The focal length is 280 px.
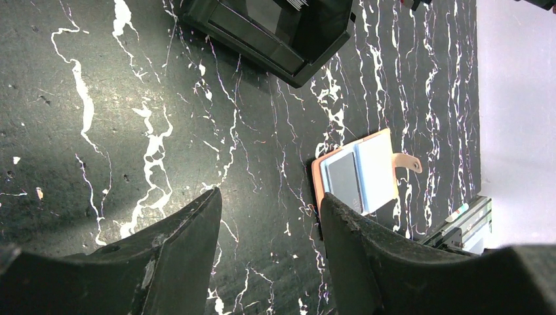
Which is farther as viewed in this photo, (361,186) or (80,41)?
(361,186)

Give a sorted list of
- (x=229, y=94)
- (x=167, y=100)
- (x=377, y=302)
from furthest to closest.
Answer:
(x=229, y=94) → (x=167, y=100) → (x=377, y=302)

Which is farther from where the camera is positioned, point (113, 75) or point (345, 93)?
point (345, 93)

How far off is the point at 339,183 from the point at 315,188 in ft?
0.12

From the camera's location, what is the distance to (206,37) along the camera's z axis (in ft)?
0.80

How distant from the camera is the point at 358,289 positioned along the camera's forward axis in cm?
8.1

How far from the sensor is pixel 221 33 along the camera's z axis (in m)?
0.22

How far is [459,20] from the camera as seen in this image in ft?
1.83

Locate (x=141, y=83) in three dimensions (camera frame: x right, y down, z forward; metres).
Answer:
(-0.100, -0.059, 0.214)

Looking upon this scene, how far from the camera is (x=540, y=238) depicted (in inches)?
25.34

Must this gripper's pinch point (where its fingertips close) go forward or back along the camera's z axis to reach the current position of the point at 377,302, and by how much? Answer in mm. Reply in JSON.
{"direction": "back", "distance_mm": 83}

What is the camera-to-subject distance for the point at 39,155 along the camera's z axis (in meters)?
0.18

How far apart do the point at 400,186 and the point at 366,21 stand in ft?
0.82

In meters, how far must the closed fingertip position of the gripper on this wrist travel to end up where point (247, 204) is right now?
0.13

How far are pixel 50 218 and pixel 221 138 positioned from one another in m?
0.14

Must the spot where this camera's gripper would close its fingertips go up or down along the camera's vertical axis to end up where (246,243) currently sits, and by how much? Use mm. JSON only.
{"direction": "down", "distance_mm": 64}

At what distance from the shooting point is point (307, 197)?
32.6cm

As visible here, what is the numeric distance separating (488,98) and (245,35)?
26.69 inches

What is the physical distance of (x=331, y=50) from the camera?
25.1 centimetres

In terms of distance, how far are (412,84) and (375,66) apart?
4.16 inches

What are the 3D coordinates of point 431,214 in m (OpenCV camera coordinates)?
(0.296, 0.102, 0.524)

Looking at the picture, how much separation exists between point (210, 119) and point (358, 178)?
213mm

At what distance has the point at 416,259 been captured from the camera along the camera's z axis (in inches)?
2.35

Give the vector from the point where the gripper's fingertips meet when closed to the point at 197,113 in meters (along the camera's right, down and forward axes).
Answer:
(-0.062, -0.058, 0.093)

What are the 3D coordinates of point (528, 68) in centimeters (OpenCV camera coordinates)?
(53.9, -19.3, 59.1)

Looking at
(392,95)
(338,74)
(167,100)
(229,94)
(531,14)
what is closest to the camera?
(167,100)
